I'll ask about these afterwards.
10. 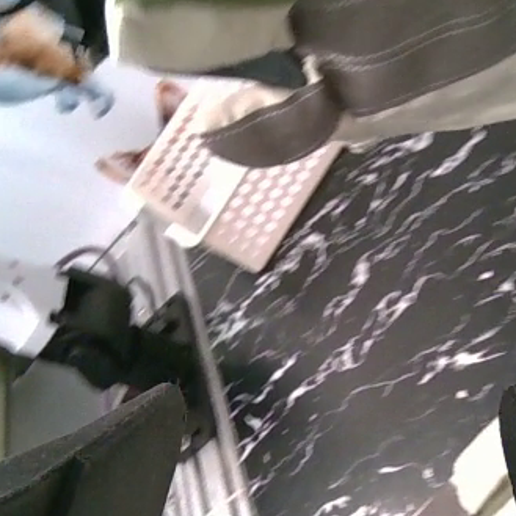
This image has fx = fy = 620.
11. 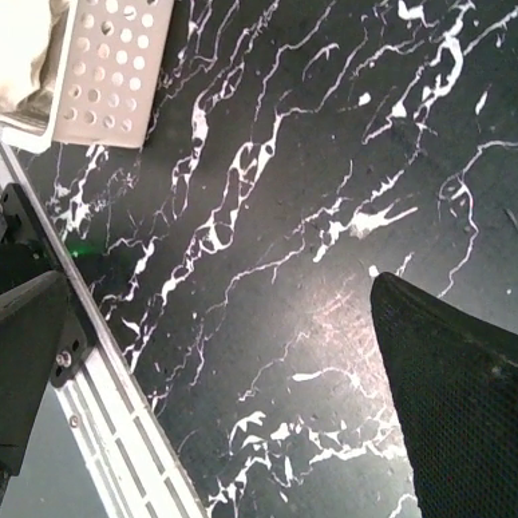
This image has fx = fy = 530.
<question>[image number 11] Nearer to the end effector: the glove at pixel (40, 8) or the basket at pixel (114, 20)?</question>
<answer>The basket is nearer.</answer>
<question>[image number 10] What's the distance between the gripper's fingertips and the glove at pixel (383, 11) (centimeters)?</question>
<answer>About 17.4 centimeters.</answer>
